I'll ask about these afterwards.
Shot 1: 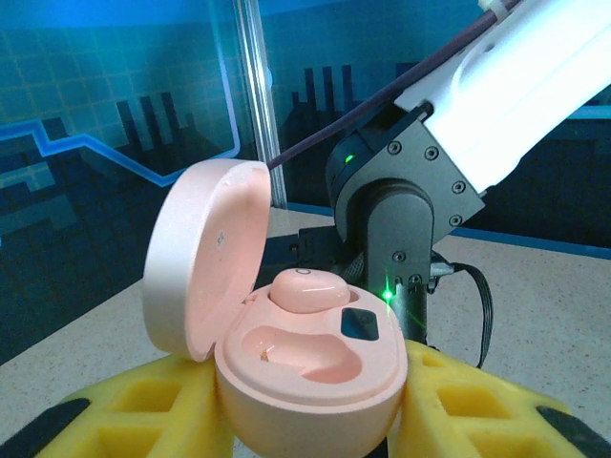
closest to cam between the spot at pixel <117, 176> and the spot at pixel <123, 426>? The spot at pixel <123, 426>, by the look of it.
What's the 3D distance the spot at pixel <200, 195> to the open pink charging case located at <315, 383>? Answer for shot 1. Just about 0.037 metres.
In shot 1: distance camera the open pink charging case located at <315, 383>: Approximately 0.063 metres.
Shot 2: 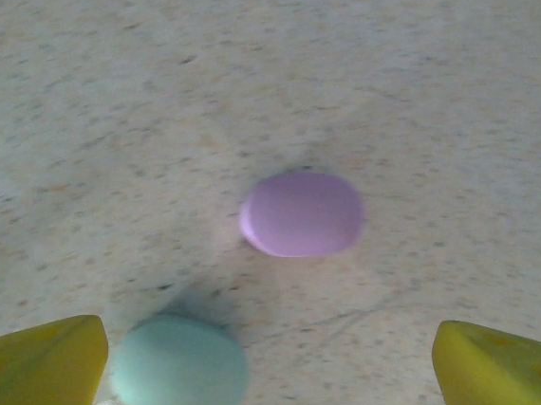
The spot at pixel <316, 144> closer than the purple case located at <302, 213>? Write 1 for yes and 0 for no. 0
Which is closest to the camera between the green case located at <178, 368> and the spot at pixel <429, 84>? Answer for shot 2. The green case located at <178, 368> is closer to the camera.
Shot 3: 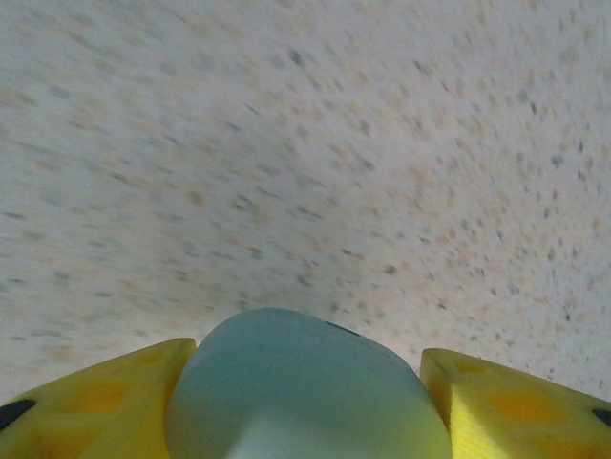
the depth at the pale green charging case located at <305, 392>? The depth is 0.070 metres.
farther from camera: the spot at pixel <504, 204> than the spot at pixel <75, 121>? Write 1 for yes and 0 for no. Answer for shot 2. 1
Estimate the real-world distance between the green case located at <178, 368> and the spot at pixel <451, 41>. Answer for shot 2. It comes to 0.246 metres.
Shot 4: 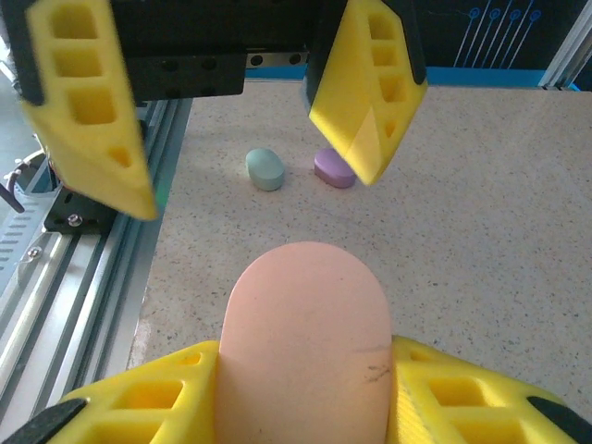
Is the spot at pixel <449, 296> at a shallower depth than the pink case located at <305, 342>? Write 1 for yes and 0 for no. 0
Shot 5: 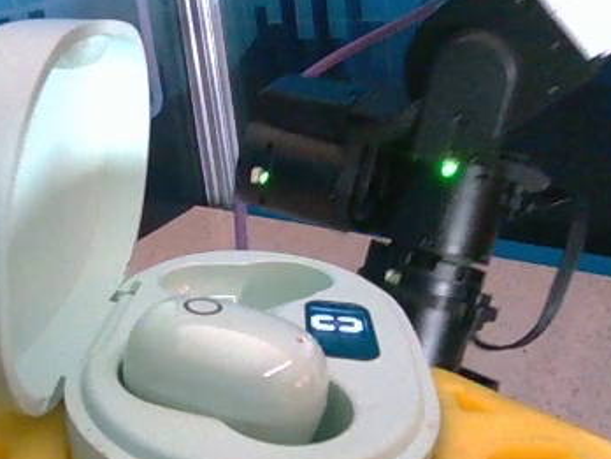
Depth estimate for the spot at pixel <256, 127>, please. Approximately 0.329 metres.
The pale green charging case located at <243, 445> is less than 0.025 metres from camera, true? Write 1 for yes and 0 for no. 0
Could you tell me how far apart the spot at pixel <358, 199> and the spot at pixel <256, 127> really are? approx 0.060 metres
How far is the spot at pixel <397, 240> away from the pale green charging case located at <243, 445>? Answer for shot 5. Roughly 0.265 metres in a straight line.
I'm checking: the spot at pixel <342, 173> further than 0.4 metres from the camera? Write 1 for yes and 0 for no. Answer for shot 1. 0
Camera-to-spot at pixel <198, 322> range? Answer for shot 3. It's about 0.121 metres away.
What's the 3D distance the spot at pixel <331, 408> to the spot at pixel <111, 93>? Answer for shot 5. ~0.051 metres
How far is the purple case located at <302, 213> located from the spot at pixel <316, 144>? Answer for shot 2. 0.052 metres or so.
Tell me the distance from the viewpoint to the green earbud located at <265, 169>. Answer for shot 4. Maybe 0.440 metres.
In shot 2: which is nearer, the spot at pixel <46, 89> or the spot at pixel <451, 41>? The spot at pixel <46, 89> is the nearer one.
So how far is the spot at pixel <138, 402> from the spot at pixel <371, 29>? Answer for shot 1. It's about 0.715 metres.
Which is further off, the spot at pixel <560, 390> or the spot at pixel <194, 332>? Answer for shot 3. The spot at pixel <194, 332> sits farther back.
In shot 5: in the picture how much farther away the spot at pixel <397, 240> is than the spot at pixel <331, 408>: It's 0.249 metres farther away.
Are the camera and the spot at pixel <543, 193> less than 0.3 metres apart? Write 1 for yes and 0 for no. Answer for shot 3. 1
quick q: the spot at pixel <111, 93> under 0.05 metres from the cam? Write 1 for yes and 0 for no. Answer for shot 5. 0
